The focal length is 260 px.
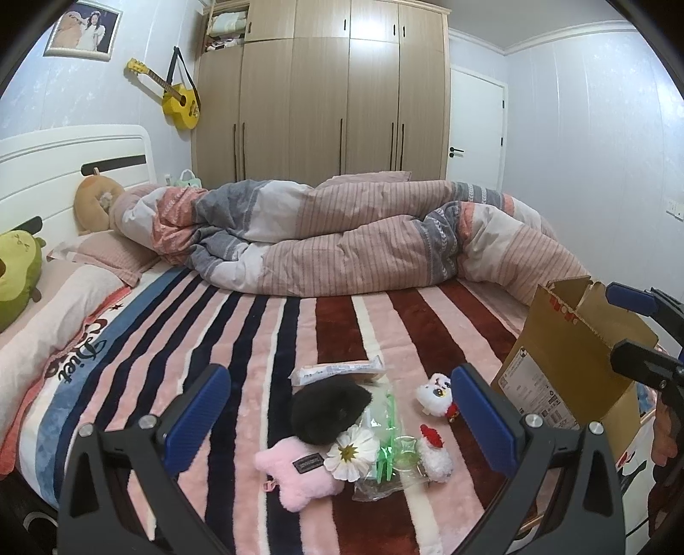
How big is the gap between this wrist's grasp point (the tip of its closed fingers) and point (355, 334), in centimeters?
31.0

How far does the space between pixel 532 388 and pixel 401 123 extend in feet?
7.043

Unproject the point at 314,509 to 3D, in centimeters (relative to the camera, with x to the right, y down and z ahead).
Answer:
(-2.6, 21.8, 18.9)

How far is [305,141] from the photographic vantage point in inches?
71.66

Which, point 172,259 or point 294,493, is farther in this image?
point 172,259

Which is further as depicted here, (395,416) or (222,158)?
(222,158)

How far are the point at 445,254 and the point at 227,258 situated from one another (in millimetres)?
529

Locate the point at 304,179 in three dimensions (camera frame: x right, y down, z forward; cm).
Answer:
(-29.7, -88.5, 196.9)

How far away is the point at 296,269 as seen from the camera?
56.4cm

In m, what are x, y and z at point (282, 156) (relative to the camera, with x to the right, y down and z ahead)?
(-0.464, -1.059, 1.862)

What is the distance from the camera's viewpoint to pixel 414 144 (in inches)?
73.79

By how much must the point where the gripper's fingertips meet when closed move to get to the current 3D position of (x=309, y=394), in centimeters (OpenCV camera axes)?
(-3.2, 7.5, 12.5)

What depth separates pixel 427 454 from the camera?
215mm

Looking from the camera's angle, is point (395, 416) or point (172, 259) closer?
point (395, 416)

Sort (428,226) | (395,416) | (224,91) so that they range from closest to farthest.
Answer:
(395,416)
(428,226)
(224,91)

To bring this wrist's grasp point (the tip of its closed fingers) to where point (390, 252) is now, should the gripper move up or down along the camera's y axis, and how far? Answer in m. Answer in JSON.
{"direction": "up", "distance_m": 0.112}

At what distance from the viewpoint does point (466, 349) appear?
1.270ft

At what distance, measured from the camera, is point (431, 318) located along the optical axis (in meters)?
0.474

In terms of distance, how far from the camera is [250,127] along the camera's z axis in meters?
1.717

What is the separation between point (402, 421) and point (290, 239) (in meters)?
0.479

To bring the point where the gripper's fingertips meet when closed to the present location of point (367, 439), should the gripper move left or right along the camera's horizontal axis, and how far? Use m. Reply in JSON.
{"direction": "right", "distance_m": 0.024}

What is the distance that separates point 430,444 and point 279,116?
2.190 m

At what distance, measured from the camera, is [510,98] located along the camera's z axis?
1.927m

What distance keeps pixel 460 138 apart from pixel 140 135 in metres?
2.846

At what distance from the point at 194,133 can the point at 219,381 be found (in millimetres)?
2388

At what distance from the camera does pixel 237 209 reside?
64.6cm

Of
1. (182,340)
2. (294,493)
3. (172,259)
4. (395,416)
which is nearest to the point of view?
(294,493)
